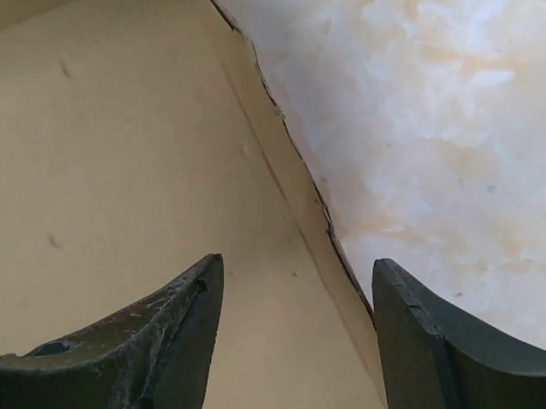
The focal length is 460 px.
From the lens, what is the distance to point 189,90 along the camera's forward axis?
0.595 feet

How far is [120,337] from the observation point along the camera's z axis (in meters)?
0.08

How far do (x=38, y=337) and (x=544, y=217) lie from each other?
0.23m

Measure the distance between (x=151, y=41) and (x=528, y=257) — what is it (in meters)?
0.19

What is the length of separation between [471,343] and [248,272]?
13.3 centimetres

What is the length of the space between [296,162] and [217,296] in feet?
0.24

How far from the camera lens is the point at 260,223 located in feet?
0.64

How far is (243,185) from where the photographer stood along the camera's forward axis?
0.19 metres

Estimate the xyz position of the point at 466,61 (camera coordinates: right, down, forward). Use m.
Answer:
(0.080, -0.059, 0.186)

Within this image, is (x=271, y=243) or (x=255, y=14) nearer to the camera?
(x=255, y=14)

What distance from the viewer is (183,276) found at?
0.12 meters

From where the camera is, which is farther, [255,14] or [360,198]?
[360,198]

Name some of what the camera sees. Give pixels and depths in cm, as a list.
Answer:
- tray wall [287, 213]: 19.6 cm

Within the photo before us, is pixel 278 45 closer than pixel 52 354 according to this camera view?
No

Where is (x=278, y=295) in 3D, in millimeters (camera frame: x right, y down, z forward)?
(3, 40, 205)

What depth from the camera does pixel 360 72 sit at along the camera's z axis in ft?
0.61

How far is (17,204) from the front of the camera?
0.19m

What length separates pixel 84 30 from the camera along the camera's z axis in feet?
0.57
